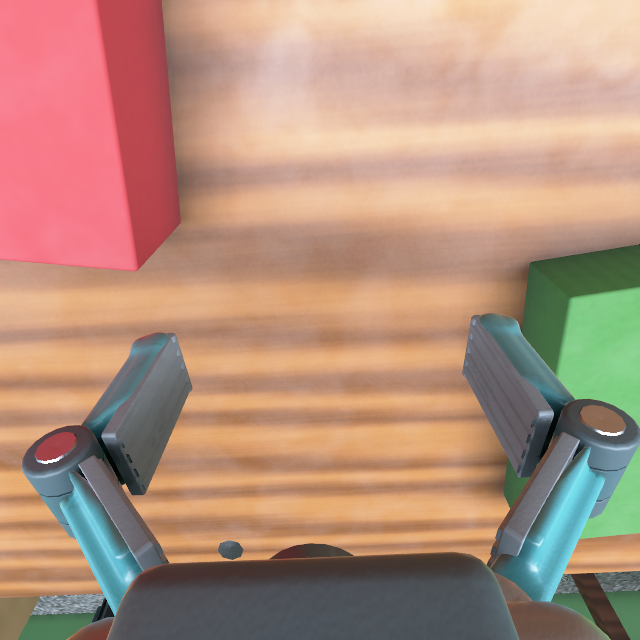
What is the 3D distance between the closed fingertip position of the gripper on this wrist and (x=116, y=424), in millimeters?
66

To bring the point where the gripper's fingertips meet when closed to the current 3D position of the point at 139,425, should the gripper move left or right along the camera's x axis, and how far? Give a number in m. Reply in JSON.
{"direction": "left", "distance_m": 0.049}

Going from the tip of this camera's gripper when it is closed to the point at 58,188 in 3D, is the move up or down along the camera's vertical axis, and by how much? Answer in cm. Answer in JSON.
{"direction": "up", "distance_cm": 6.5}

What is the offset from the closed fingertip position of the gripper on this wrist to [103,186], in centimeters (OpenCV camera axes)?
(-9.0, -6.5, 2.5)

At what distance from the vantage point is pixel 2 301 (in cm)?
26.9

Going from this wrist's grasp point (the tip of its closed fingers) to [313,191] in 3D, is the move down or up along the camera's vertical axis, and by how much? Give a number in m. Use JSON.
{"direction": "up", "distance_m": 0.086}

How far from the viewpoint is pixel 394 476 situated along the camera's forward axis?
1.219ft

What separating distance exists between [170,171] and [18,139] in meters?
0.07

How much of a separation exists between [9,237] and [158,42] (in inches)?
4.38

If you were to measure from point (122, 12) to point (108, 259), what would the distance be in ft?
0.31

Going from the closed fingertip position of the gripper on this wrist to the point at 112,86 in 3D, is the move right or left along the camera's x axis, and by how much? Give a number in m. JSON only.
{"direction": "left", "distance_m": 0.078}

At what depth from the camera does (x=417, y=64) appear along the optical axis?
0.650 feet

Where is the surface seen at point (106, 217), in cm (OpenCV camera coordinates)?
(-9.1, -4.4, 16.8)

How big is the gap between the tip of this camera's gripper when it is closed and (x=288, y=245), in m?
0.13

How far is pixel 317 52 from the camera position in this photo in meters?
0.20

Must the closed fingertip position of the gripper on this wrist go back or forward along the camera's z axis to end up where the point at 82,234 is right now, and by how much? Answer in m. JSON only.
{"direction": "forward", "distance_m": 0.036}

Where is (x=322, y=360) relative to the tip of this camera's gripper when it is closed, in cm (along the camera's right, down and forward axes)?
(0.0, 2.0, 16.2)

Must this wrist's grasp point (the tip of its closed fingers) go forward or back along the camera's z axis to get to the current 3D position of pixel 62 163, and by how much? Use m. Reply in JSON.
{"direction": "forward", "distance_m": 0.020}

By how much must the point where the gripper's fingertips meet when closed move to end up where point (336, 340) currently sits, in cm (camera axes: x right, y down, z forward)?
(1.1, 0.4, 15.2)

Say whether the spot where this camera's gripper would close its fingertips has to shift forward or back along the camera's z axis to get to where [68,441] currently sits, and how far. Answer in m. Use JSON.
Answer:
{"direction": "back", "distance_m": 0.045}
